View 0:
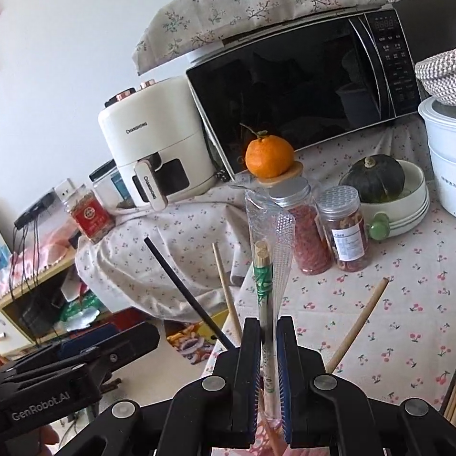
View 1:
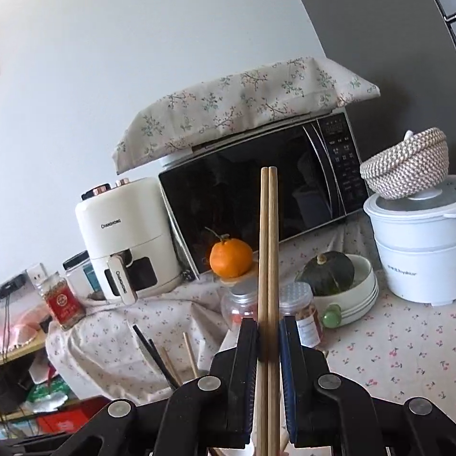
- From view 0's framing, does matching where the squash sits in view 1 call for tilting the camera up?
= yes
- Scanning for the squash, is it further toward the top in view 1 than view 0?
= no
